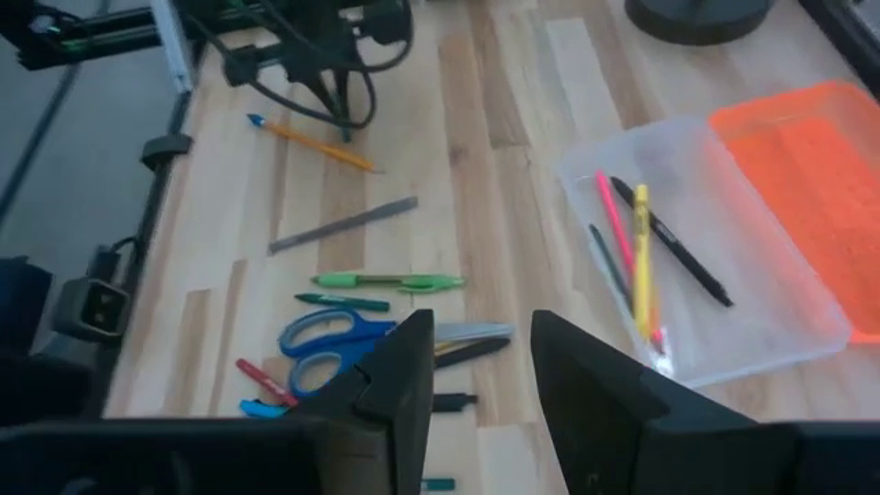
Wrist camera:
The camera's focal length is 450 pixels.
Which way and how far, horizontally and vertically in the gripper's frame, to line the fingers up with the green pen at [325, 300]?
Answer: 11.3 cm to the left, 12.4 cm down.
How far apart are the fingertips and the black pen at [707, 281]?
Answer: 30.7 cm.
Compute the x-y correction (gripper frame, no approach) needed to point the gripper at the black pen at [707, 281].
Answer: 19.6 cm to the right, 8.8 cm down.
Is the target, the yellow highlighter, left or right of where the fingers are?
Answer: Right.
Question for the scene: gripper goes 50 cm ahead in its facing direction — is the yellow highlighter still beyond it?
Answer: No.
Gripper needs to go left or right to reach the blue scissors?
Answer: Left.
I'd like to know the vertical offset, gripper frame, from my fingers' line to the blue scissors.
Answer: 14.6 cm down.
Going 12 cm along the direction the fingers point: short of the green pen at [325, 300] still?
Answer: Yes.
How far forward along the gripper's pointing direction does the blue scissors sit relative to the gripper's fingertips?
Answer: 22.1 cm.
